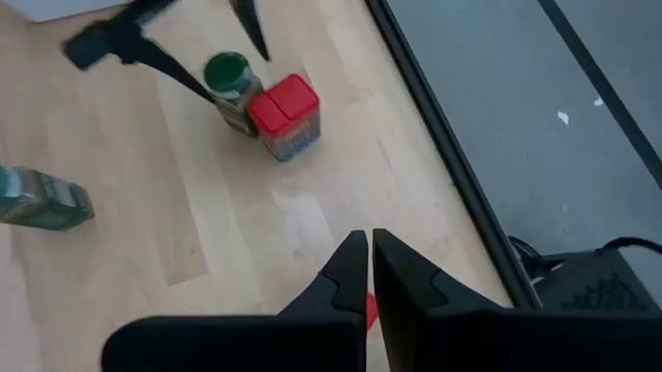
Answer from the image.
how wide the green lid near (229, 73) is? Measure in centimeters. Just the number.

4.3

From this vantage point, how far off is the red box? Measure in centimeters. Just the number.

32.9

